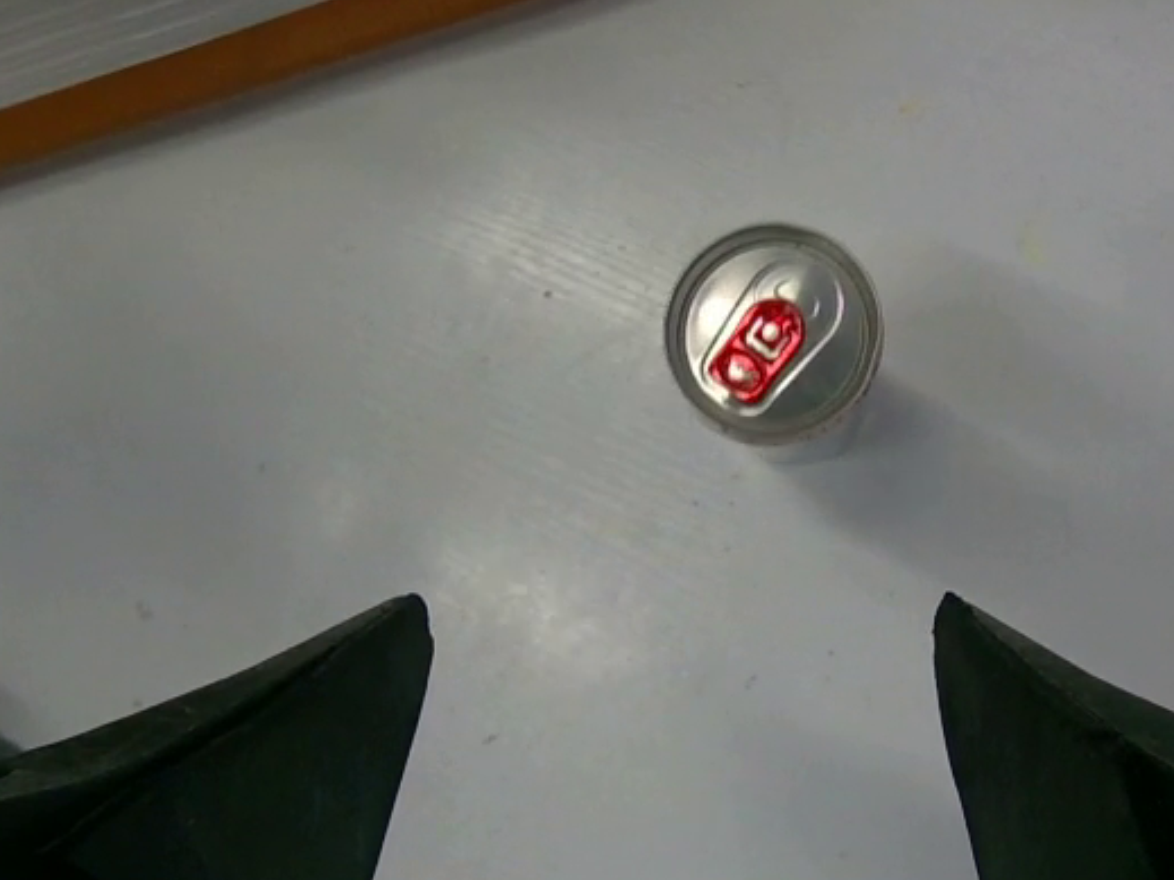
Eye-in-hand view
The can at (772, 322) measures 5.0 cm across.
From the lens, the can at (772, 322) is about 20.7 cm away.
